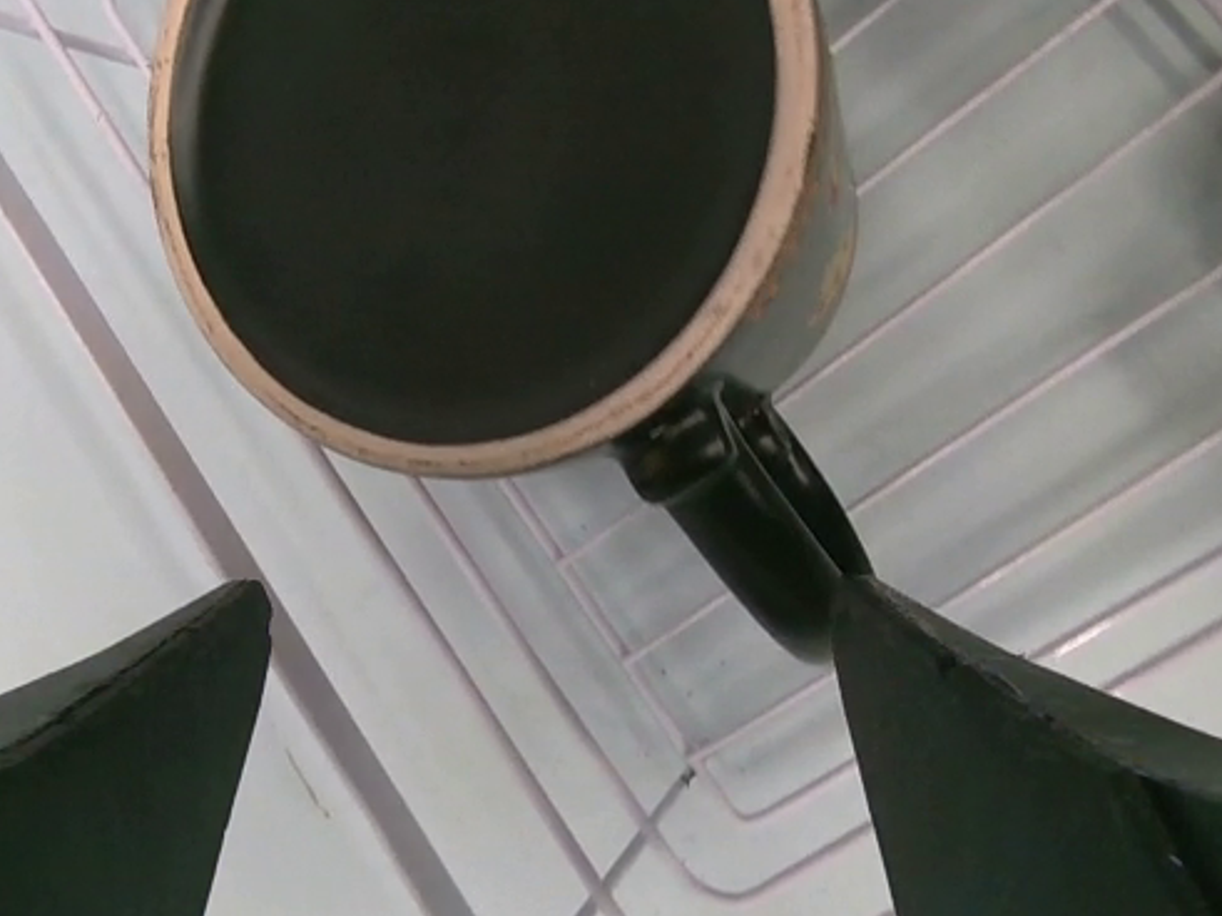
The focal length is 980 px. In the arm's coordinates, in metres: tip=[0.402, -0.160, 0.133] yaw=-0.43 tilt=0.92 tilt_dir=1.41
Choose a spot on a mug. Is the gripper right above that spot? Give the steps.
Mug: at (503, 185)
Where the gripper would land: (696, 547)
Offset right in the image ≈ -0.003 m
Offset up in the image ≈ 0.061 m
Image right, in the arm's axes = (cos(yaw), sin(yaw)) = (cos(-0.43), sin(-0.43)) = (0.909, -0.417)
Image up, in the arm's axes = (-sin(yaw), cos(yaw)) = (0.417, 0.909)
Move = offset right * image right + offset up * image up = -0.003 * (0.909, -0.417) + 0.061 * (0.417, 0.909) = (0.023, 0.057) m
Target = tip + move = (0.402, -0.160) + (0.023, 0.057) = (0.425, -0.103) m
Length of the move = sqrt(0.023^2 + 0.057^2) = 0.061 m
Lined up (within 0.02 m)? 0.061 >= 0.02, so no
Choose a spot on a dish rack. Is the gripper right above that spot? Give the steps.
Dish rack: at (1073, 389)
Where the gripper would land: (696, 547)
Offset right in the image ≈ 0.091 m
Offset up in the image ≈ 0.039 m
Image right, in the arm's axes = (cos(yaw), sin(yaw)) = (cos(-0.43), sin(-0.43)) = (0.909, -0.417)
Image up, in the arm's axes = (-sin(yaw), cos(yaw)) = (0.417, 0.909)
Move = offset right * image right + offset up * image up = 0.091 * (0.909, -0.417) + 0.039 * (0.417, 0.909) = (0.099, -0.002) m
Target = tip + move = (0.402, -0.160) + (0.099, -0.002) = (0.501, -0.162) m
Length of the move = sqrt(0.099^2 + (-0.002)^2) = 0.099 m
Lined up (within 0.02 m)? 0.099 >= 0.02, so no
